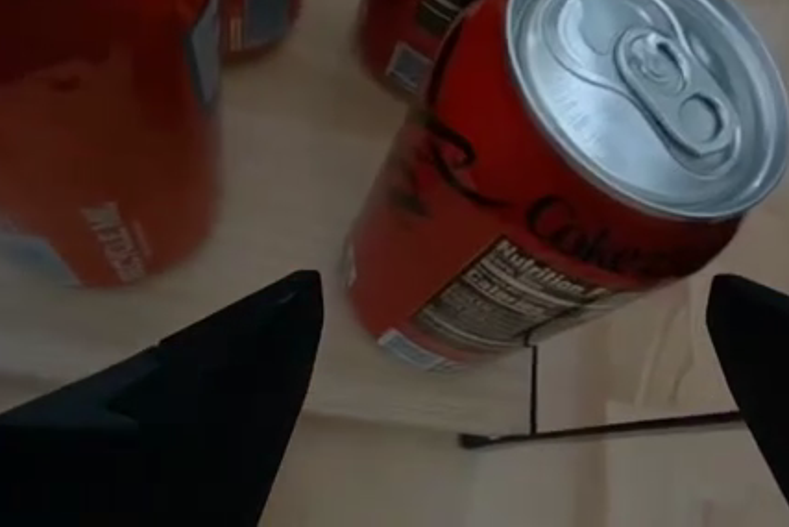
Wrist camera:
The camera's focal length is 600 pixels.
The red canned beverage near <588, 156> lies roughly 3.4 centimeters from the fingertips.
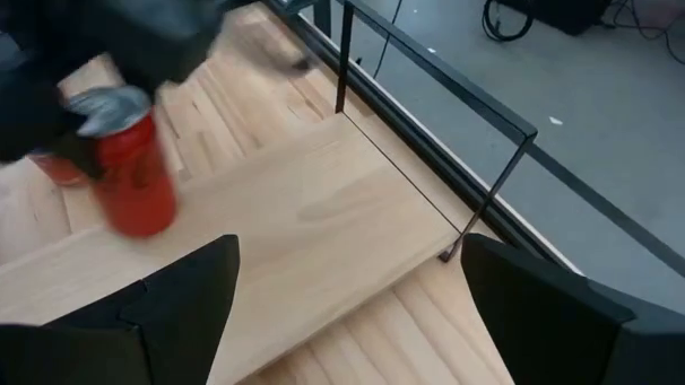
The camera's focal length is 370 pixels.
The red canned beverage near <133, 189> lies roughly 23.1 centimeters from the fingertips.
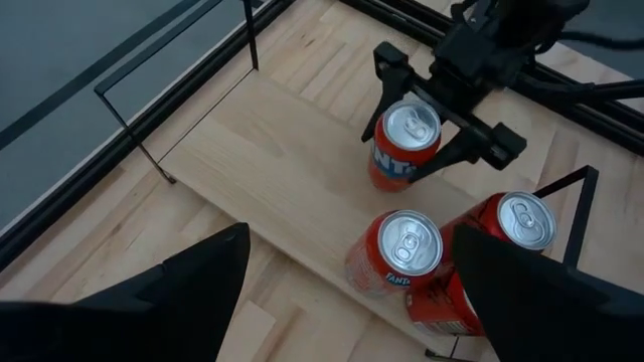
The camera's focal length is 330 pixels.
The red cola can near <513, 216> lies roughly 23.8 centimeters from the fingertips.
